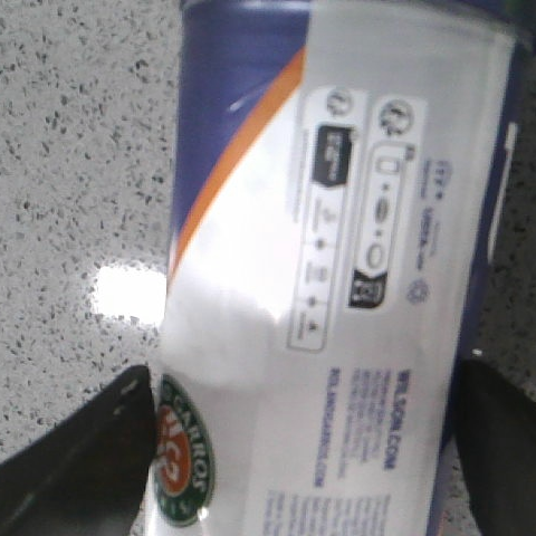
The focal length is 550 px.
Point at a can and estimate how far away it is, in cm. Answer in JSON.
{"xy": [347, 127], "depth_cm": 8.6}
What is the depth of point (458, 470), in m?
0.169
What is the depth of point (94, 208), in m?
0.174
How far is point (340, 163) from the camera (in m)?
0.087
